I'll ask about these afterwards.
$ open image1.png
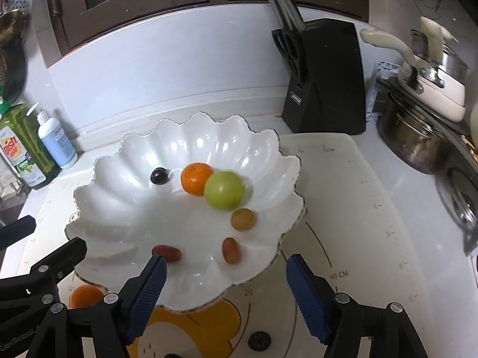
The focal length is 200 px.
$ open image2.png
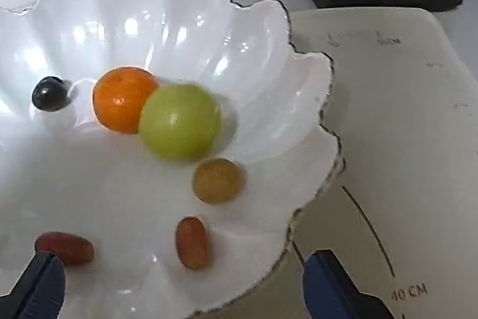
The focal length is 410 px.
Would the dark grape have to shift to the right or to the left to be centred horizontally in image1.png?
Right
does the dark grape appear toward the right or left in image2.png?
Left
